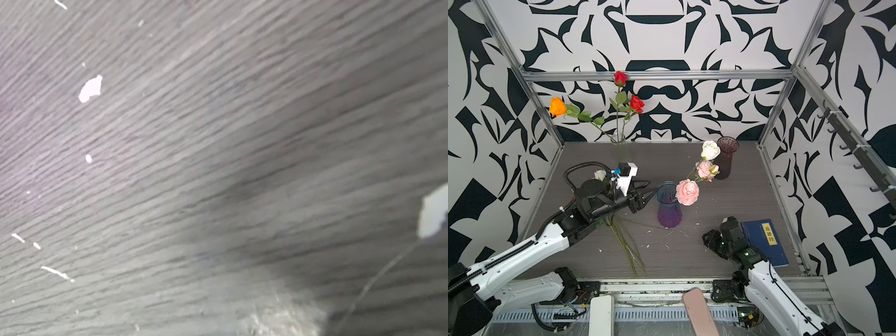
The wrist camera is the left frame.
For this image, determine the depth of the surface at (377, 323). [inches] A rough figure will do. I'd estimate 4 inches.
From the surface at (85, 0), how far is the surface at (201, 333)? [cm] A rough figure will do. About 10 centimeters apart.
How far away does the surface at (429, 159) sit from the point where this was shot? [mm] It's 85 millimeters away.
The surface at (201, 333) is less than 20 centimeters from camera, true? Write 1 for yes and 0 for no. 1
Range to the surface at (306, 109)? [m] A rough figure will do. 0.10 meters, roughly.
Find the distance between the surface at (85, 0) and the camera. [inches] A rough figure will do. 5 inches.
